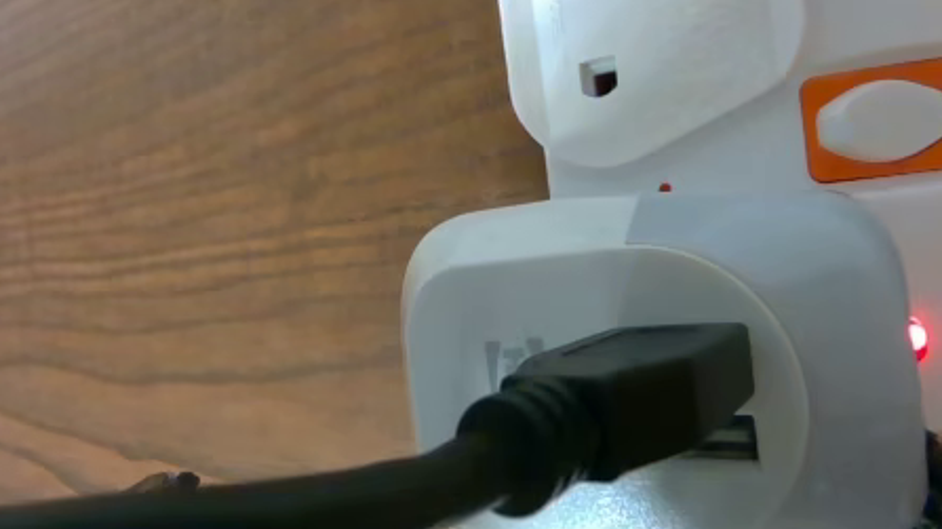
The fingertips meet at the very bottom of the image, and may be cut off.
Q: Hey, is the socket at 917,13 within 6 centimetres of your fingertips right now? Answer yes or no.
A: no
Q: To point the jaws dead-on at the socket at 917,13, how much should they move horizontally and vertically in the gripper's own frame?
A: 5.6 centimetres right, 6.3 centimetres up
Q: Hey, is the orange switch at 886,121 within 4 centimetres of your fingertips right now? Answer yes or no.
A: no
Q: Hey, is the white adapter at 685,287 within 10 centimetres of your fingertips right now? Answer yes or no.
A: yes
